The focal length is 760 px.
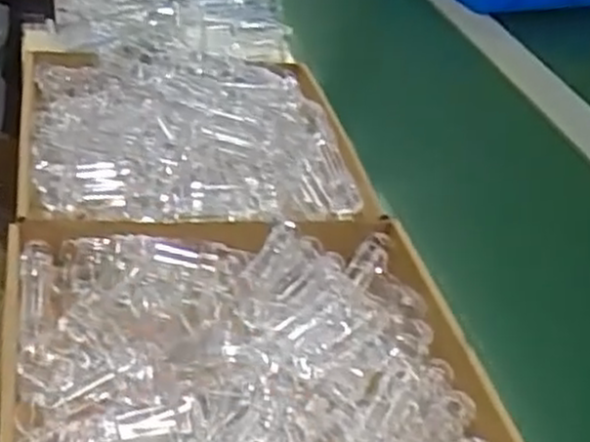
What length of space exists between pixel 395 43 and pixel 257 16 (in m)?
0.530

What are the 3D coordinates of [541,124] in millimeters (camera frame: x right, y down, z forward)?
(338, -138, 1106)

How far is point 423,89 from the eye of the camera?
1343 mm

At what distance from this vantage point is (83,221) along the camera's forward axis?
0.581 meters

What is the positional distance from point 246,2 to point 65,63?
0.988ft

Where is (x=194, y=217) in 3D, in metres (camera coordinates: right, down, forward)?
(-0.080, -0.003, 0.599)

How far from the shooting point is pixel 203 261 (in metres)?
0.556

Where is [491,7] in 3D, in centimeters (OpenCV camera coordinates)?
(31.7, -35.0, 126.1)

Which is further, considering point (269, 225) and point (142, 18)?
point (142, 18)

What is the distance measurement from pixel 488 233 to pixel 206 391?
0.850 meters

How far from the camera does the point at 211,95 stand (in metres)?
0.704

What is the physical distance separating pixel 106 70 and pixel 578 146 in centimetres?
64.3

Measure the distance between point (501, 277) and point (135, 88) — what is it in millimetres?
739

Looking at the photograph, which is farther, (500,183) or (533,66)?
(500,183)

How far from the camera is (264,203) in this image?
0.626 m

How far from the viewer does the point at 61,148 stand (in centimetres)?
64.0

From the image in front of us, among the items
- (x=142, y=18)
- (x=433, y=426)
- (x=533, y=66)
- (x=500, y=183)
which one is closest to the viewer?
(x=433, y=426)

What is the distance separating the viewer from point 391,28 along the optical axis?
142.1 centimetres

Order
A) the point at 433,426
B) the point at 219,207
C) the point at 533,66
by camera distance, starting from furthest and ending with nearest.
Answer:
1. the point at 533,66
2. the point at 219,207
3. the point at 433,426

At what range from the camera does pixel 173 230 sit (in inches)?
23.42

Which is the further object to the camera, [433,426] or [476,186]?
[476,186]

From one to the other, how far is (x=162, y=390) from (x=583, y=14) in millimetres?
1254

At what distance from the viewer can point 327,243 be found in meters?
0.630
